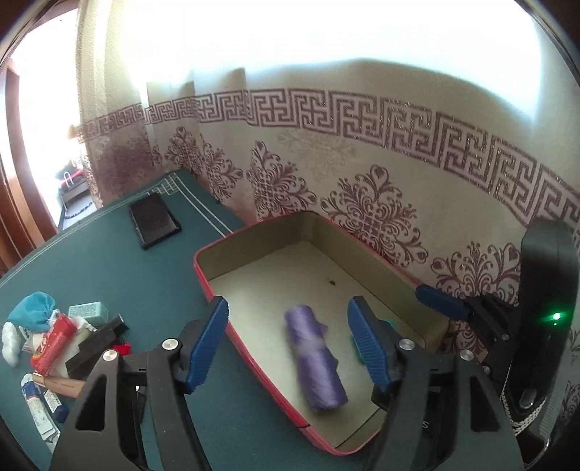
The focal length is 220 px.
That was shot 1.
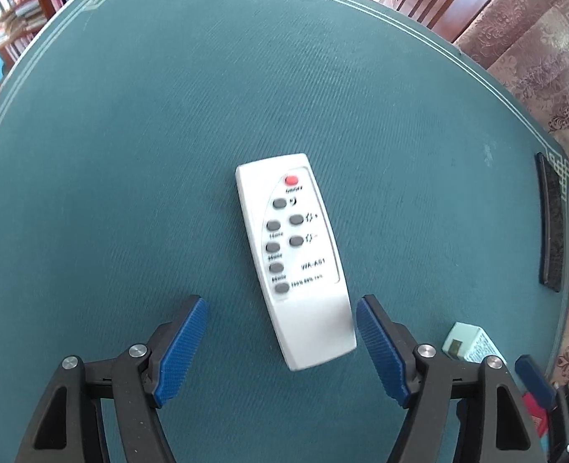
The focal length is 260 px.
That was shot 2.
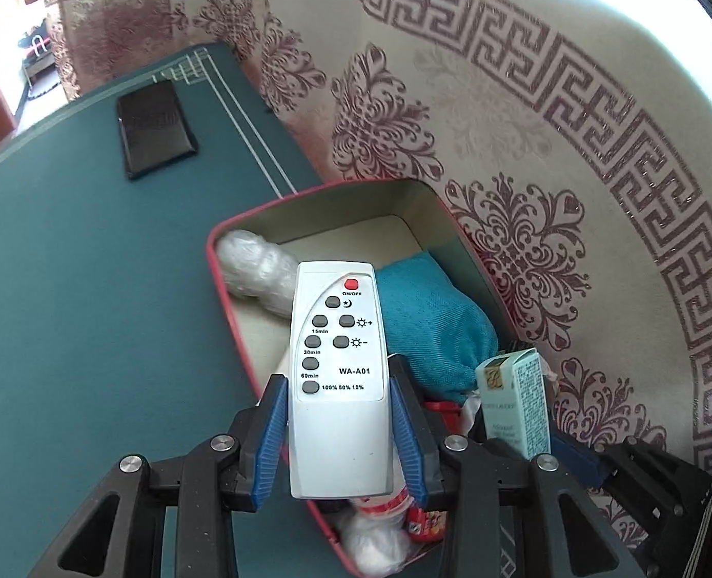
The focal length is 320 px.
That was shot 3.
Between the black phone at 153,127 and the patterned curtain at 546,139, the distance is 326 mm.
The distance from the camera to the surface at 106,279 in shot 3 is 190 mm.
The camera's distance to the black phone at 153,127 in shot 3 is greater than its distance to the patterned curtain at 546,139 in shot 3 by 103 mm.
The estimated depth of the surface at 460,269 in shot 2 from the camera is 161 mm.
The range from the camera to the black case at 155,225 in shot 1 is 346 mm.
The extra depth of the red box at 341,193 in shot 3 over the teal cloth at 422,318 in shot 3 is 28 mm.
